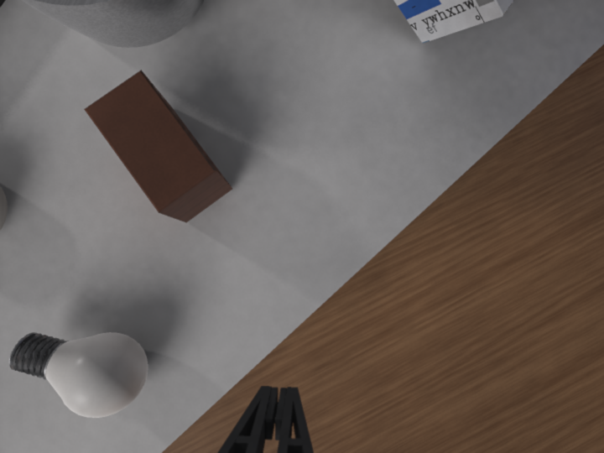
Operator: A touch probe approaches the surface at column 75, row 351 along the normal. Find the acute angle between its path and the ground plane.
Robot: 40 degrees.
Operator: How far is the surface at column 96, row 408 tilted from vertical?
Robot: 50 degrees.
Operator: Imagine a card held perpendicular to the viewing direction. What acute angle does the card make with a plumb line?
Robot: 84 degrees.
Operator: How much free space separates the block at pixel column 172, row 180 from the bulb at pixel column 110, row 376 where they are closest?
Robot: 57 mm.
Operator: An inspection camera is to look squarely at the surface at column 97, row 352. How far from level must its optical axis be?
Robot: 45 degrees.
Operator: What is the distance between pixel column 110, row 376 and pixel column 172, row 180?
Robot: 82 mm.
